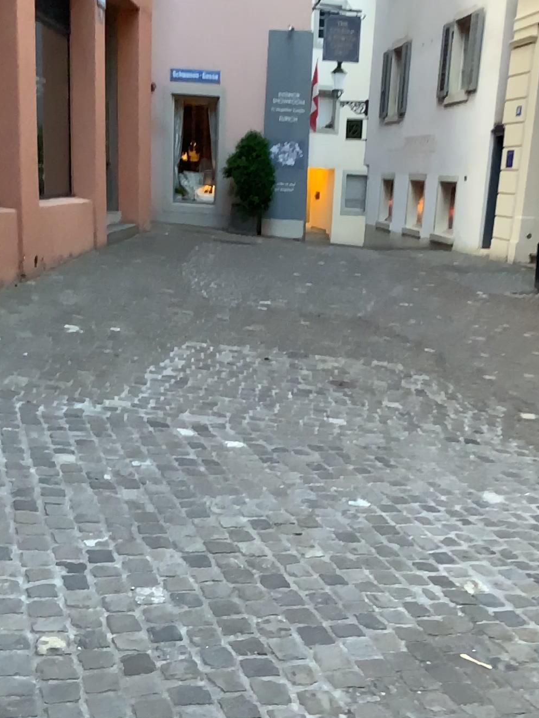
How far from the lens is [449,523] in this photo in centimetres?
341

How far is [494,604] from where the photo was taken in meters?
2.75

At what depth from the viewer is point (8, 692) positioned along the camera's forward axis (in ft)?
6.37

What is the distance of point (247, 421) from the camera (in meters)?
4.37

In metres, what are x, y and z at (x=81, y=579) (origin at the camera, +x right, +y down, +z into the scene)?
(-0.55, 0.64, 2.52)

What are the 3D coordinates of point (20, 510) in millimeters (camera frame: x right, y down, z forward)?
(-839, 515, 2930)

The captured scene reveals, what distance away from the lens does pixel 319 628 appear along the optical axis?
96.3 inches

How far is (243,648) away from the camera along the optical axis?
228cm

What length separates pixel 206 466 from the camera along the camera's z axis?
12.0 feet

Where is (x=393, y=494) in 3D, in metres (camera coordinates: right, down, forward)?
(0.53, 0.58, 3.63)

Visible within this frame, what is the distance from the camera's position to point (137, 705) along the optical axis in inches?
77.4

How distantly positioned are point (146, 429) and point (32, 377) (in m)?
0.94

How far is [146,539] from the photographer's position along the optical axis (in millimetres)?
2855
